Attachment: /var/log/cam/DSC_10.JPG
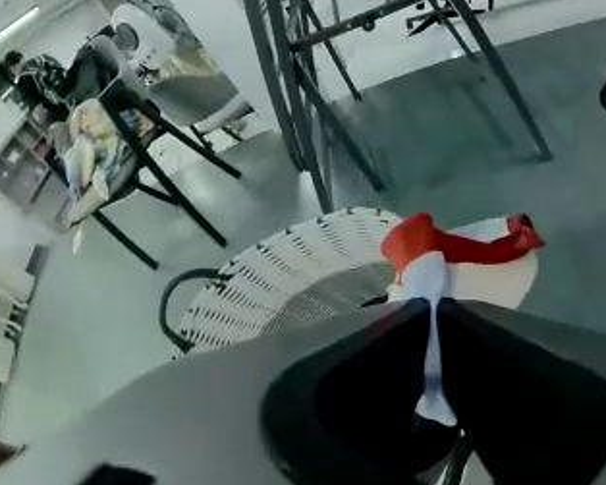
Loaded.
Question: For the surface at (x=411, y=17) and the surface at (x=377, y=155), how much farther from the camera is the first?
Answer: 65.6 cm.

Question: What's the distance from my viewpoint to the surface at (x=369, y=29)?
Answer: 35.9 cm.

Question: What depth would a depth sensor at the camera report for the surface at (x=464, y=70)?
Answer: 85.7 cm.

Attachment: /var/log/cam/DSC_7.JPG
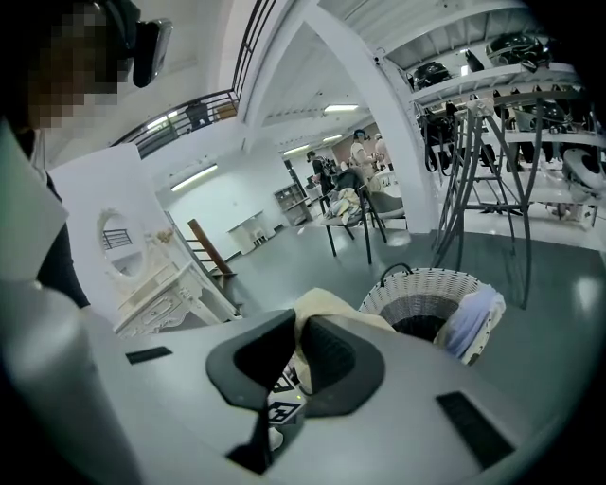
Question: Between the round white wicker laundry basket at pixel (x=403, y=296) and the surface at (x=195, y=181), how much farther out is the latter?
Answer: 259.4 cm.

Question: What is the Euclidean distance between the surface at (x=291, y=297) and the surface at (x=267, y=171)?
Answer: 385.5 cm.

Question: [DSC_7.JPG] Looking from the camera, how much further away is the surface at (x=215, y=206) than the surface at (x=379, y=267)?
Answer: 233.0 cm.

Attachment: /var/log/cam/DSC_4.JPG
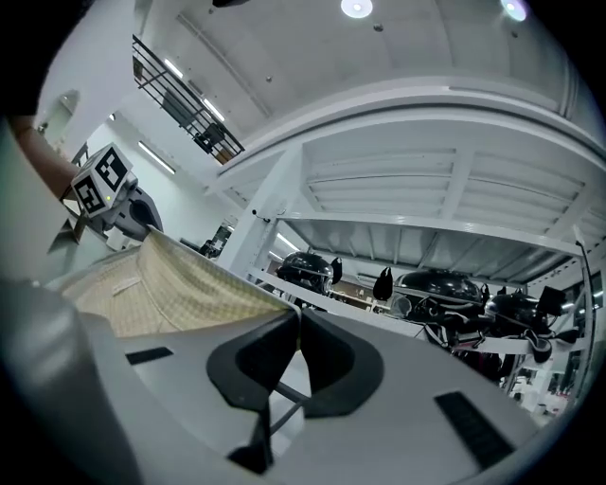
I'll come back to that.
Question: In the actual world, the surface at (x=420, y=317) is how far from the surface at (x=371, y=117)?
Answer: 140.9 cm.

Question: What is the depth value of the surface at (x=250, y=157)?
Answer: 205.0 cm.

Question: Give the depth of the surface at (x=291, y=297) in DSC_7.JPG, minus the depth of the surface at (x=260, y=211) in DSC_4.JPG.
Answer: 33.3 cm.

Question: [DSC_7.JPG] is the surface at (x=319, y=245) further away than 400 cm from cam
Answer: No.

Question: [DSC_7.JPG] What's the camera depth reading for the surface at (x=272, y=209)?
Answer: 415.0 cm.

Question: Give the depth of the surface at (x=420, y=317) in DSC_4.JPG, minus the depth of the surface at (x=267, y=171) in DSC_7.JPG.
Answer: -359.6 cm.

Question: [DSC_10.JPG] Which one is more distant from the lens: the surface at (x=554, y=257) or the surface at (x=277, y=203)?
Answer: The surface at (x=277, y=203).

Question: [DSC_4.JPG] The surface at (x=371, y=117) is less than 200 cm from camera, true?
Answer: Yes.

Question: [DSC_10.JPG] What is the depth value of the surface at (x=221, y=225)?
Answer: 126.3 cm.

